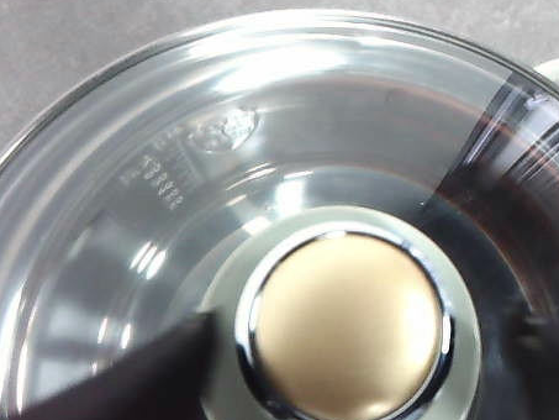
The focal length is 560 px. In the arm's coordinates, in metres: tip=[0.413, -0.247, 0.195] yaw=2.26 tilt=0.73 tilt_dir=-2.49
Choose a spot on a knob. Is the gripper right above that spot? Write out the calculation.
Knob: pixel (344, 327)
Where the gripper would land: (362, 323)
Gap right in the image ≈ -0.005 m
Gap up in the image ≈ -0.003 m
Image right, in the arm's axes = (cos(yaw), sin(yaw)) = (cos(2.26), sin(2.26)) = (-0.636, 0.772)
Image up, in the arm's axes = (-sin(yaw), cos(yaw)) = (-0.772, -0.636)
Move = gap right × image right + gap up × image up = -0.005 × (-0.636, 0.772) + (-0.003) × (-0.772, -0.636) = (0.005, -0.002) m
New position = tip + move = (0.413, -0.247) + (0.005, -0.002) = (0.418, -0.249) m
Length of the move = √(0.005² + (-0.002)²) = 0.005 m
Lined up (within 0.02 m)? 0.005 < 0.02, so yes
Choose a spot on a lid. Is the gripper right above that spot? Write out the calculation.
Lid: pixel (328, 136)
Where the gripper would land: (362, 323)
Gap right in the image ≈ -0.012 m
Gap up in the image ≈ 0.083 m
Image right, in the arm's axes = (cos(yaw), sin(yaw)) = (cos(2.26), sin(2.26)) = (-0.636, 0.772)
Image up, in the arm's axes = (-sin(yaw), cos(yaw)) = (-0.772, -0.636)
Move = gap right × image right + gap up × image up = -0.012 × (-0.636, 0.772) + 0.083 × (-0.772, -0.636) = (-0.056, -0.062) m
New position = tip + move = (0.413, -0.247) + (-0.056, -0.062) = (0.357, -0.309) m
Length of the move = √((-0.056)² + (-0.062)²) = 0.084 m
Lined up (within 0.02 m)? 0.084 ≥ 0.02, so no
